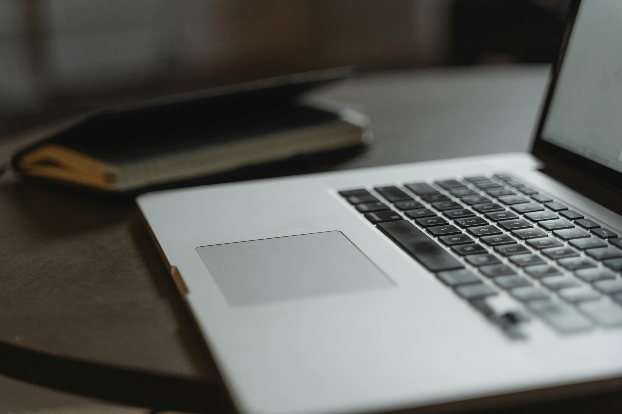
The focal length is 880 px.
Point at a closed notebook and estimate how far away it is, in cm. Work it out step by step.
Position in the image: (194, 138)
Opposite edges: (15, 165), (363, 115)
Apparent size = √((363 − 15)² + (165 − 115)²) = 352 px
True size ≈ 23.1 cm
Distance from the camera = focal length × true size ÷ apparent size = 880 × 23.1 ÷ 352 = 57.8 cm
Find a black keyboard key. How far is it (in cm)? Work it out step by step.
Position in the image: (420, 246)
Opposite edges: (379, 223), (461, 268)
Apparent size = √((461 − 379)² + (268 − 223)²) = 94 px
True size ≈ 4.4 cm
Distance from the camera = focal length × true size ÷ apparent size = 880 × 4.4 ÷ 94 = 41.2 cm
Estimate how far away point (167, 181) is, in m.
0.542
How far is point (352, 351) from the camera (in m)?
0.329
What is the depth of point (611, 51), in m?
0.472
